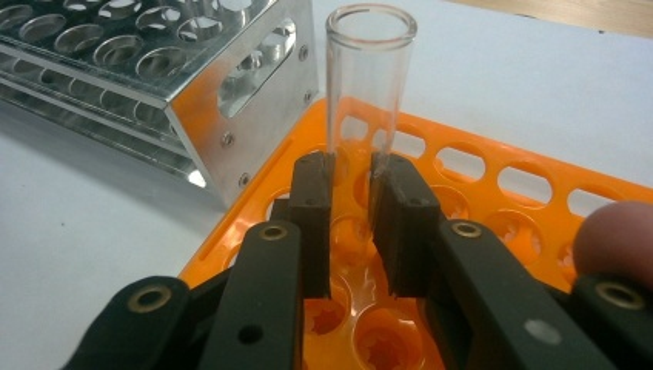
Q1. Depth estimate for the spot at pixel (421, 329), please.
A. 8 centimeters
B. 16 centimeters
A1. A.

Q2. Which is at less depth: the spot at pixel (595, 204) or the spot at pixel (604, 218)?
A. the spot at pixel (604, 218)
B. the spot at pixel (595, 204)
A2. A.

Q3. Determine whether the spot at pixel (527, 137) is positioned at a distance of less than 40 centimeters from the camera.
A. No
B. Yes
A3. B.

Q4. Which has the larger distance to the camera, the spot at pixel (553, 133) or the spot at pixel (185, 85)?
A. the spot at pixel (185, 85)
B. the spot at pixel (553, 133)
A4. B.

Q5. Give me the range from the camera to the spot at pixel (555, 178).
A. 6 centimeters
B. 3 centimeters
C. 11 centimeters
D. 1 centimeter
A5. C.

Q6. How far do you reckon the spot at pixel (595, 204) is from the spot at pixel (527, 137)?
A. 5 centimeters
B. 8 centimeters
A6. A.

